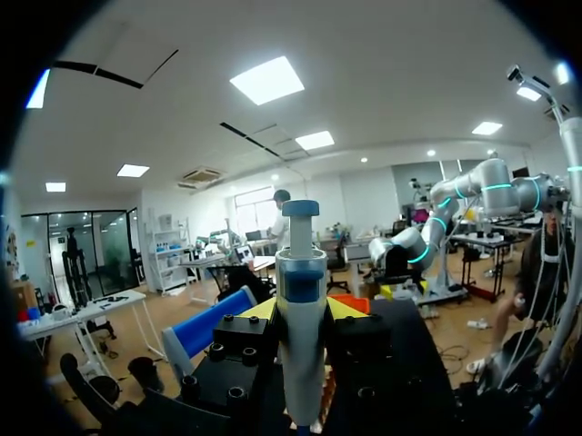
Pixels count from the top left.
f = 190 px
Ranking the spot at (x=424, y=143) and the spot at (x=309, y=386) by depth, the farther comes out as the spot at (x=424, y=143).
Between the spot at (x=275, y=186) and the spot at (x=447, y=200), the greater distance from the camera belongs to the spot at (x=275, y=186).
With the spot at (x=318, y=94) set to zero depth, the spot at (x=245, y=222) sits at 4.41 m.
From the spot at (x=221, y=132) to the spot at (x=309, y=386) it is 2.94 m.
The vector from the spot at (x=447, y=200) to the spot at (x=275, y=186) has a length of 5.56 m.
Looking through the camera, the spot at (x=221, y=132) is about 2.36 m away.
